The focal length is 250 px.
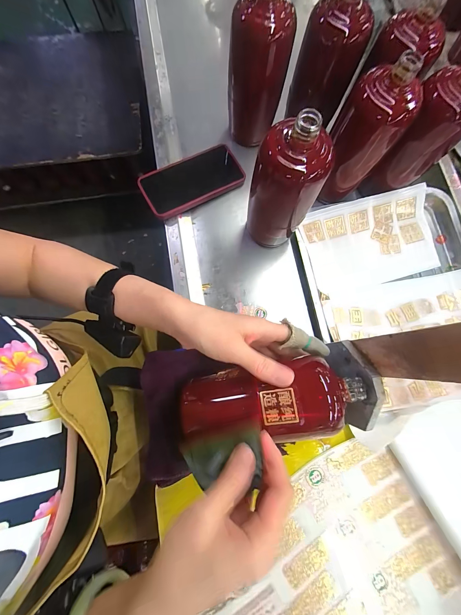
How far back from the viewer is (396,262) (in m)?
0.408

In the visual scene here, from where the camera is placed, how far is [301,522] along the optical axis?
0.323 meters

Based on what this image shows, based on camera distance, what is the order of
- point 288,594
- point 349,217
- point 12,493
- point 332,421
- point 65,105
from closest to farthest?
point 12,493, point 332,421, point 288,594, point 349,217, point 65,105

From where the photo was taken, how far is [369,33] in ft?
1.053

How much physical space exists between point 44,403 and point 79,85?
1.234 m

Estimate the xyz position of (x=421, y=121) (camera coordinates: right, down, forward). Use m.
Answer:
(0.253, -0.247, 0.330)

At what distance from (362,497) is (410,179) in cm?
47.0

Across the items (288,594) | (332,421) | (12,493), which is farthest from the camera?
(288,594)

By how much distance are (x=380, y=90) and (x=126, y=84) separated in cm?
102.1

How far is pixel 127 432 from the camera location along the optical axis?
37.3 cm

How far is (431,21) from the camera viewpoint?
0.298m

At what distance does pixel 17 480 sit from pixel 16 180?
1.284 meters

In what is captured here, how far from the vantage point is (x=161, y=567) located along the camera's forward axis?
0.178m

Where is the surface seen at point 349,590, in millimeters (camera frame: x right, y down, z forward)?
(146, 348, 306)

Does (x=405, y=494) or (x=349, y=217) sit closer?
(x=405, y=494)

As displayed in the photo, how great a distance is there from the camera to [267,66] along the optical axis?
36.0 centimetres

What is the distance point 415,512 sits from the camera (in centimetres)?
32.6

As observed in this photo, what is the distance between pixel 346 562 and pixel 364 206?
1.633 feet

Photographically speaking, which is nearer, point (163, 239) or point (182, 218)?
point (182, 218)

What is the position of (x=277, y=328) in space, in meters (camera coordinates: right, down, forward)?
(0.051, 0.022, 0.266)

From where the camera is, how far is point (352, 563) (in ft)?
1.024

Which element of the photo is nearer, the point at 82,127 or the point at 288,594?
the point at 288,594

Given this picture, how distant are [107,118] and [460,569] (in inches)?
55.73
